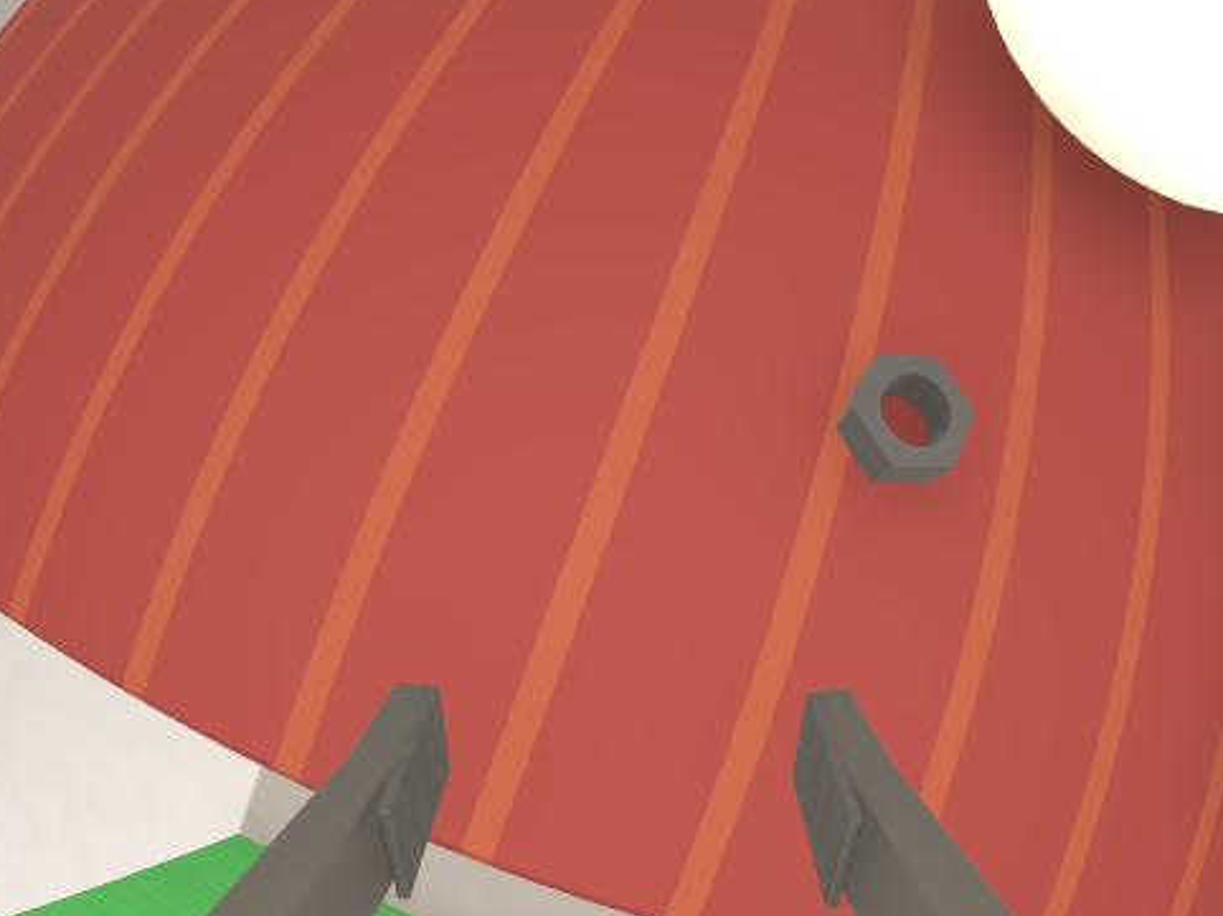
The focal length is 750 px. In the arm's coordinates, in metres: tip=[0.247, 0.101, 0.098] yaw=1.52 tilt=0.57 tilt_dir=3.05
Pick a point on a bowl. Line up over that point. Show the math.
Bowl: pixel (1193, 36)
Going straight down, the gripper lands at: (618, 725)
Error right in the picture ≈ 0.216 m
Error up in the picture ≈ 0.228 m
Picture right, in the arm's axes = (cos(yaw), sin(yaw)) = (cos(1.52), sin(1.52)) = (0.051, 0.999)
Picture up, in the arm's axes = (-sin(yaw), cos(yaw)) = (-0.999, 0.051)
Move = error right × picture right + error up × picture up = 0.216 × (0.051, 0.999) + 0.228 × (-0.999, 0.051) = (-0.217, 0.227) m
Goal = tip + move = (0.247, 0.101) + (-0.217, 0.227) = (0.030, 0.328) m
Length of the move = √((-0.217)² + 0.227²) = 0.314 m
Lined up before moving (within 0.02 m)? 0.314 ≥ 0.02, so no
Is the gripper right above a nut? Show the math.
Nut: pixel (929, 402)
Going straight down, the gripper lands at: (618, 725)
Error right in the picture ≈ 0.071 m
Error up in the picture ≈ 0.071 m
Picture right, in the arm's axes = (cos(yaw), sin(yaw)) = (cos(1.52), sin(1.52)) = (0.051, 0.999)
Picture up, in the arm's axes = (-sin(yaw), cos(yaw)) = (-0.999, 0.051)
Move = error right × picture right + error up × picture up = 0.071 × (0.051, 0.999) + 0.071 × (-0.999, 0.051) = (-0.067, 0.075) m
Goal = tip + move = (0.247, 0.101) + (-0.067, 0.075) = (0.180, 0.176) m
Length of the move = √((-0.067)² + 0.075²) = 0.101 m
Lined up (within 0.02 m)? 0.101 ≥ 0.02, so no
